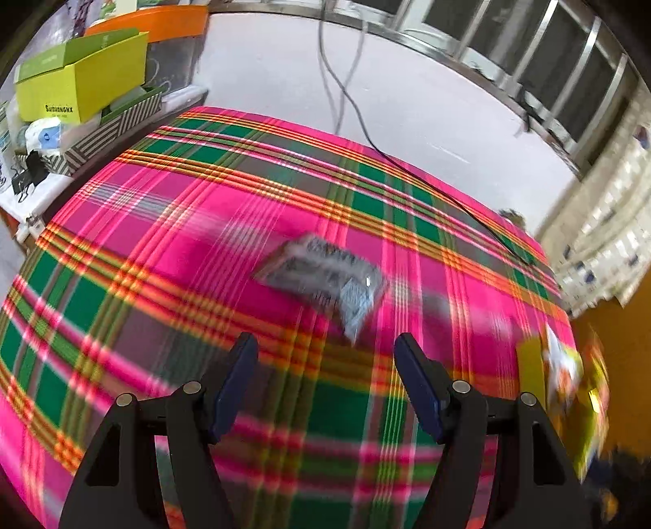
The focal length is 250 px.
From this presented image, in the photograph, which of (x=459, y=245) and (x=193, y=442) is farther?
(x=459, y=245)

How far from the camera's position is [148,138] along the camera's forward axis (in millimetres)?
239

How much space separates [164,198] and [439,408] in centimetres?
24.9

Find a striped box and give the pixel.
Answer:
[110, 130]

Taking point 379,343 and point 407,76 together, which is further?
point 407,76

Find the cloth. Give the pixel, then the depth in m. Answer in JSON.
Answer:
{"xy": [183, 228], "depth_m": 0.179}

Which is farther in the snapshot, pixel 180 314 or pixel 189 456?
pixel 180 314

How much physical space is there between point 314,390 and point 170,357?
0.091m

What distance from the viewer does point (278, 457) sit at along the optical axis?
111 millimetres

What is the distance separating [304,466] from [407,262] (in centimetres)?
19.0

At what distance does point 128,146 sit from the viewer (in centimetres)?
27.1

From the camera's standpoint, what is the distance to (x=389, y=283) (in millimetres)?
207

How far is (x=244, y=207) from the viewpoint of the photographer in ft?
0.689

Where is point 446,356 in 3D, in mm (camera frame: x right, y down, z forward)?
(100, 68, 180)

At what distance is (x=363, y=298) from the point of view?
0.518ft

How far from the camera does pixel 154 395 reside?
10.8 cm

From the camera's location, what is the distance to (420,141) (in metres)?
0.474

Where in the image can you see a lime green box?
(81, 77)

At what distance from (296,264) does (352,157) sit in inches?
8.84

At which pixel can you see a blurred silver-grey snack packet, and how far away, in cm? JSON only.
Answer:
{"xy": [325, 279], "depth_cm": 16.2}

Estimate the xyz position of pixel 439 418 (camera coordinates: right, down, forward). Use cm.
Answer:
(3.6, 4.5, 6.3)
